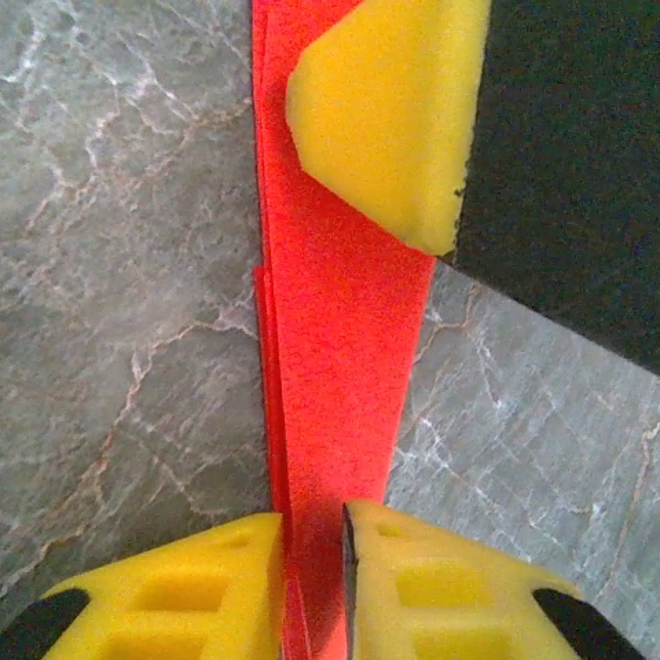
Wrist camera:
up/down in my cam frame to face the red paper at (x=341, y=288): Up.
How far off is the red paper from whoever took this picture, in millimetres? 98 millimetres.
